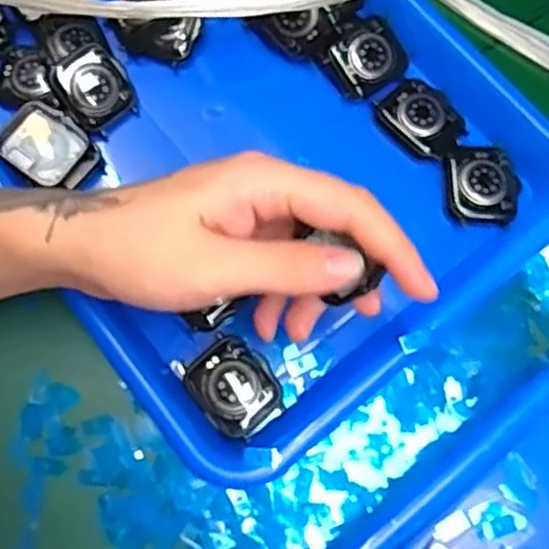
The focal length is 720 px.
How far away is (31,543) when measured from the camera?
34.4cm

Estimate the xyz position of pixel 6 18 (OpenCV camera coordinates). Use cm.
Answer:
(-15.3, -14.5, 38.7)

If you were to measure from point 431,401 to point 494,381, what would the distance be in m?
0.036

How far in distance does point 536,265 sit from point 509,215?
32mm

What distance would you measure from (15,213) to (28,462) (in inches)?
5.46

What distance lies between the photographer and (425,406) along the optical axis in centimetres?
36.7

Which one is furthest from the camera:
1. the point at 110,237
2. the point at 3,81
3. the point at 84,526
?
the point at 3,81

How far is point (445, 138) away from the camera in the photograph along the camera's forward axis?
1.277ft

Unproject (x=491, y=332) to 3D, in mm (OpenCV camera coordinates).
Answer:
(110, 29, 379)

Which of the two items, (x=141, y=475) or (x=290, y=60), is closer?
(x=141, y=475)

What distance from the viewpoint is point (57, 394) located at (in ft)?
1.176

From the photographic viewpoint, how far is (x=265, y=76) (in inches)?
15.84

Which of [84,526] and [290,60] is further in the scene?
[290,60]

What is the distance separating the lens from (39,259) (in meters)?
0.279

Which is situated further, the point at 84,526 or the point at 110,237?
the point at 84,526

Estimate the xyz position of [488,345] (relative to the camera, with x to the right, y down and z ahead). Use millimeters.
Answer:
(108, 35, 378)

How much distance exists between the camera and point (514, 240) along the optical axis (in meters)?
0.372

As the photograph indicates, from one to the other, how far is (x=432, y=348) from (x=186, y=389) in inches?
4.92

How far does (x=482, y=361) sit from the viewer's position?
376 millimetres

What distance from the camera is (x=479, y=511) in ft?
1.171

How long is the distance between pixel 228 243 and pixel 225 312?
0.102 metres

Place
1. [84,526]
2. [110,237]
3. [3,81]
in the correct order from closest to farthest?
[110,237] → [84,526] → [3,81]

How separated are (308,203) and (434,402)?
145 mm
